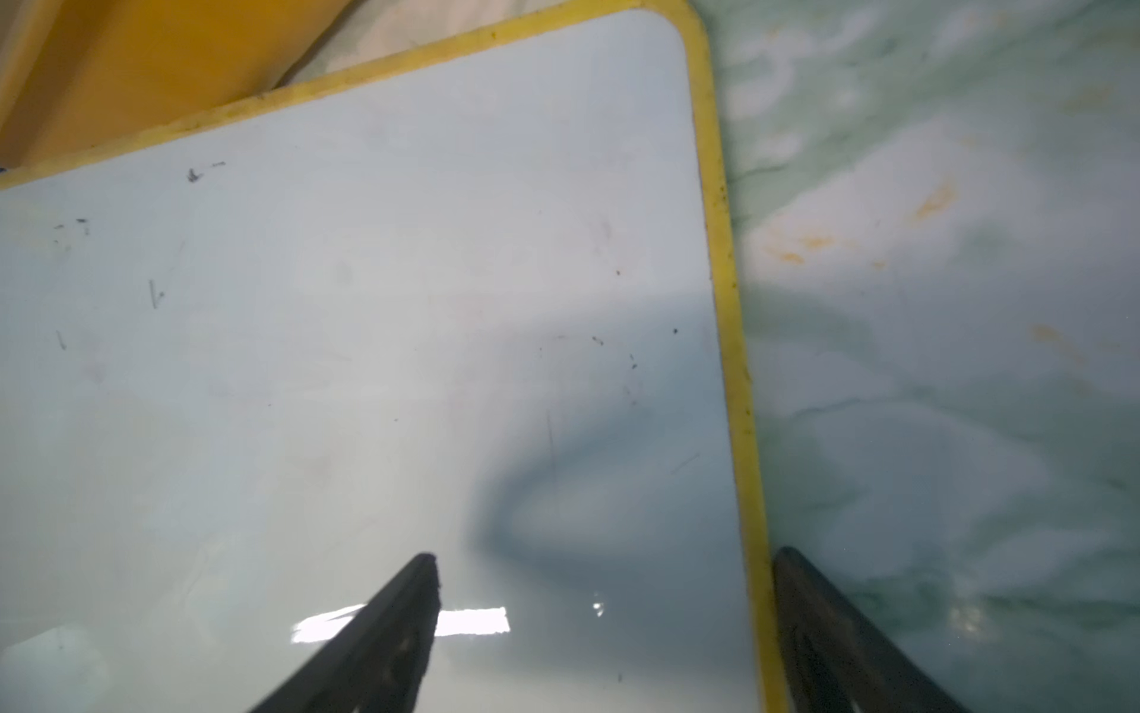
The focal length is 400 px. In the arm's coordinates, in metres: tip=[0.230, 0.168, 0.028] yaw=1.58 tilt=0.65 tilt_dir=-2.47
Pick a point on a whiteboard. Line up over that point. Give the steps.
Whiteboard: pixel (369, 308)
Spot straight below the gripper: (619, 546)
Offset right in the image ≈ -0.073 m
Offset up in the image ≈ 0.063 m
Image right, in the arm's axes = (cos(yaw), sin(yaw)) = (cos(1.58), sin(1.58)) = (-0.009, 1.000)
Image up, in the arm's axes = (-sin(yaw), cos(yaw)) = (-1.000, -0.009)
Move = offset right × image right + offset up × image up = -0.073 × (-0.009, 1.000) + 0.063 × (-1.000, -0.009) = (-0.062, -0.074) m
New position = tip + move = (0.230, 0.168) + (-0.062, -0.074) = (0.168, 0.094) m
Distance to move = √((-0.062)² + (-0.074)²) = 0.097 m
Lined up before moving (within 0.02 m)? 0.097 ≥ 0.02, so no
